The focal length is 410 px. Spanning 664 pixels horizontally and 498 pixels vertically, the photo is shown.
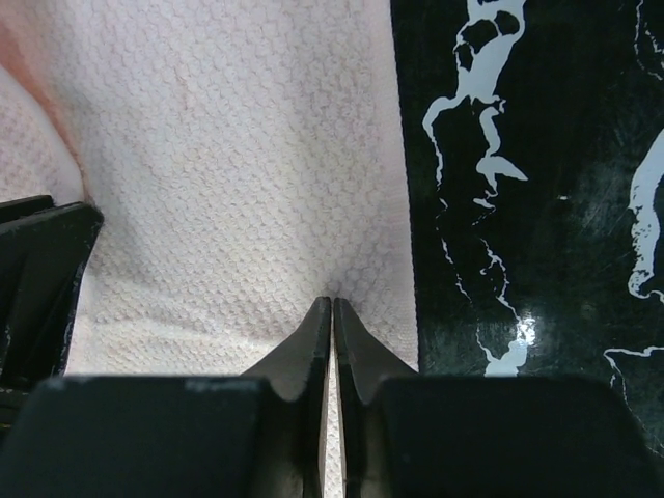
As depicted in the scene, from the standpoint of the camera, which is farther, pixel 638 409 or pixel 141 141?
pixel 141 141

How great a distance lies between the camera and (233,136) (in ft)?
0.465

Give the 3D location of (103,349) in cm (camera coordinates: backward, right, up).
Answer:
(-20.9, -12.1, -5.0)

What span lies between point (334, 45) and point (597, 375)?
130 mm

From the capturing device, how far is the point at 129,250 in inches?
6.99

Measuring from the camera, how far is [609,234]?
11.0cm

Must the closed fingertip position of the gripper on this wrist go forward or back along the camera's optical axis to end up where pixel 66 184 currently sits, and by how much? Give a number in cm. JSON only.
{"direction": "forward", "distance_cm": 2.3}

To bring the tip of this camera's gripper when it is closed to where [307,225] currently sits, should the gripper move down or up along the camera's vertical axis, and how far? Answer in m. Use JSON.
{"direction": "up", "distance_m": 0.029}

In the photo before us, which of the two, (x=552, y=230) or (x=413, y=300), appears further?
(x=413, y=300)

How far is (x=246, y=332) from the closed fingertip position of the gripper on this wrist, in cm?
4.5

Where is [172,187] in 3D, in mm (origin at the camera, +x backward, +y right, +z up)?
(-158, -64, 26)

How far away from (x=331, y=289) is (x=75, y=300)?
0.105 meters

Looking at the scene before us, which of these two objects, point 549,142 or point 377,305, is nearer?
point 549,142

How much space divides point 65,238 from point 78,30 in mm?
77

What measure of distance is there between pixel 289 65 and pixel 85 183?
10.6cm

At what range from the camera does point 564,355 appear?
0.422 ft

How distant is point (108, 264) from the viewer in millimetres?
186

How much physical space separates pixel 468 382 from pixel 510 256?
0.323 ft

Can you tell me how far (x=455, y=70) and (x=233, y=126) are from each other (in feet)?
0.244

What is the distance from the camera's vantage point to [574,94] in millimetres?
101

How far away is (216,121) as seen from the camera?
14.1 cm

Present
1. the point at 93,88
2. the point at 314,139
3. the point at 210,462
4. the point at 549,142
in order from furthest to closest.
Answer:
the point at 93,88 > the point at 314,139 > the point at 549,142 > the point at 210,462

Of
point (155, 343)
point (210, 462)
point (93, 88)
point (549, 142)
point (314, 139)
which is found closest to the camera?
point (210, 462)

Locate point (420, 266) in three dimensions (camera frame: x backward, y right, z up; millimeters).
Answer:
(-135, 28, -4)

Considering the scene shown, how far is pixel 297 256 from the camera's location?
0.151 meters

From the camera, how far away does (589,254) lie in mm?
114

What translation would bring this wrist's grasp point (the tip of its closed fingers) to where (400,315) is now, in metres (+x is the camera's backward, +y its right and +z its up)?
(0.004, 0.025, -0.003)
